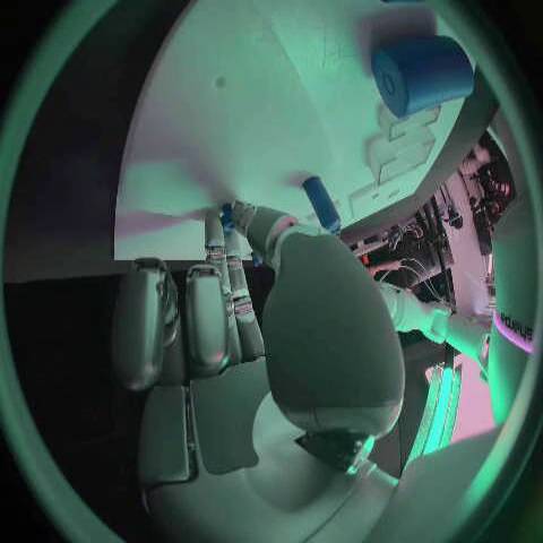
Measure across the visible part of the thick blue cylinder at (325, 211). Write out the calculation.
Actual span ≈ 4.7 cm
Endpoints: (309, 177), (336, 232)
Span in the image = √((336 - 309)² + (232 - 177)²) = 61 px
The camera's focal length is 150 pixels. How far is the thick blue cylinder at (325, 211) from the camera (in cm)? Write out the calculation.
Distance = focal length × actual span / span in the image = 150 × 4.7 / 61 = 11.6 cm
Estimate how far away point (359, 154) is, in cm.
11.7
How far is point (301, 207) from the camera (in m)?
0.189
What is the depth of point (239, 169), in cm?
10.2
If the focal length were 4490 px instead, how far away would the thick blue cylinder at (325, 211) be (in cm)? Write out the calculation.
Distance = focal length × actual span / span in the image = 4490 × 4.7 / 61 = 346.0 cm
